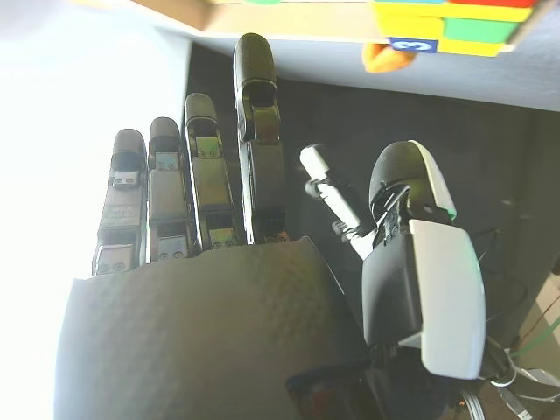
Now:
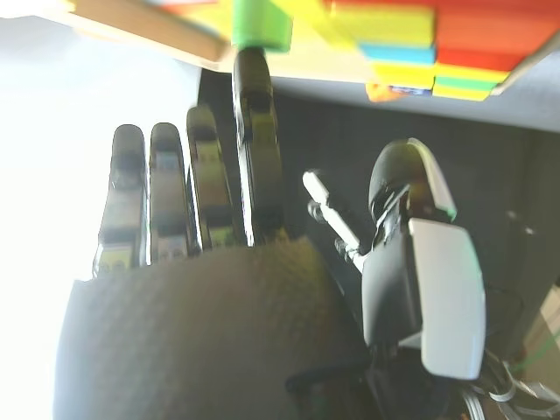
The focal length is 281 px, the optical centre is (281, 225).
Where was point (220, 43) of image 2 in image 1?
[207, 4]
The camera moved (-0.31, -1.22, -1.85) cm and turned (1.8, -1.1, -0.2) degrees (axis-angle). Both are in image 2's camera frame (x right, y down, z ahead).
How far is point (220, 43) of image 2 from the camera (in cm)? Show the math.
In image 1: (207, 4)
Lens distortion: too large to triangulate
Depth by eye: about 23.6 cm
